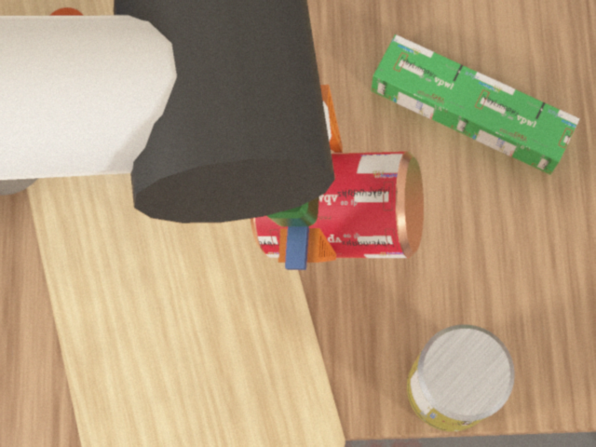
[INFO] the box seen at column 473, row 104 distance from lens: 96.3 centimeters
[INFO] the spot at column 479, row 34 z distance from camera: 102.2 centimeters
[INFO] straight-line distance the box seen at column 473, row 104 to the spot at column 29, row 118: 54.5 centimeters
